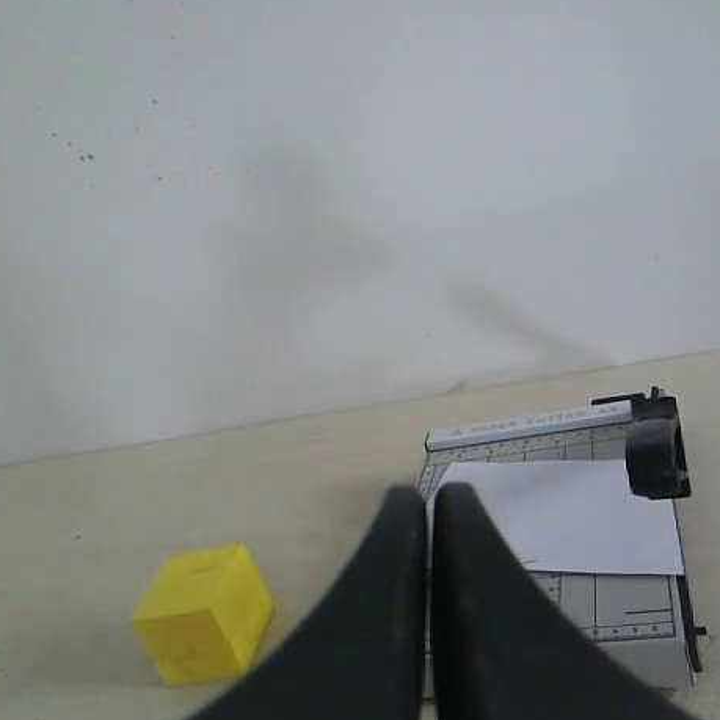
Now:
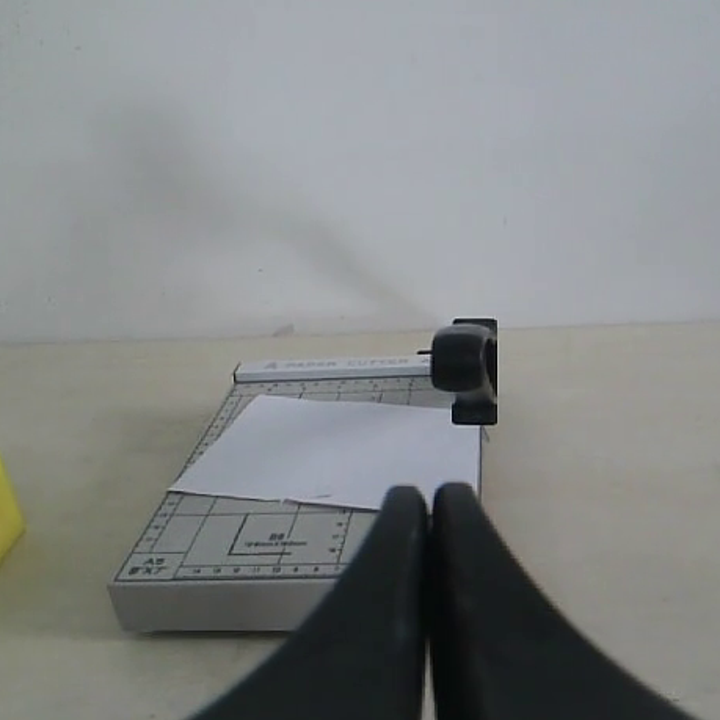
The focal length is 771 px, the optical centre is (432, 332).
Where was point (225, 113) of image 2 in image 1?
[379, 204]
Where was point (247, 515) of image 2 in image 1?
hidden
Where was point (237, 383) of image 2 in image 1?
[429, 452]
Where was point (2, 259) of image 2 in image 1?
[209, 359]
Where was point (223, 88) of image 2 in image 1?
[375, 183]
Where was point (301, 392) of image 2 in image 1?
[489, 456]
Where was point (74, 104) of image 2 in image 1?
[252, 219]
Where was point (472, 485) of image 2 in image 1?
[672, 539]
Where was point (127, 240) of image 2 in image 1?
[310, 328]
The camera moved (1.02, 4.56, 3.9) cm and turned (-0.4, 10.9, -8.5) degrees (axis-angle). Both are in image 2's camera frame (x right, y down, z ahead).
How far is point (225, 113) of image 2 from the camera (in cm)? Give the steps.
Match in image 1: (379, 204)
Lens distortion: small
Corrected for the turn = (379, 204) rotated by (0.4, -10.9, 8.5) degrees = (249, 177)
Shift in y = 177 - 113 = 64 px
Pixels from centre = 177 - 332 = -155 px
Depth = (focal length × move down - pixels from centre × move ahead) / shift = (771 × 4.56 - (-155) × 3.9) / 64 = (3515.76 - (-604.5)) / 64 = 4120.26 / 64 = 64.4 cm
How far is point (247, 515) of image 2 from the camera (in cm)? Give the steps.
Match in image 1: hidden, so can't triangulate
Estimated depth ≈ 42.9 cm
